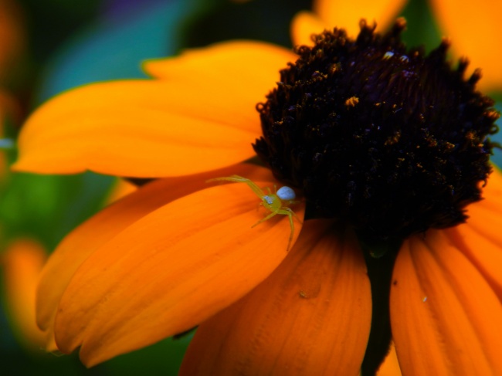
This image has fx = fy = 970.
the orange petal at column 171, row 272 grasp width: 0.9 centimeters
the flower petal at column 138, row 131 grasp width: 0.7 centimeters
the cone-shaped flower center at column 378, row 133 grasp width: 1.6 centimeters
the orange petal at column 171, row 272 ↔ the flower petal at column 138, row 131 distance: 1.4 centimeters
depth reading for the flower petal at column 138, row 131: 6.9 centimeters
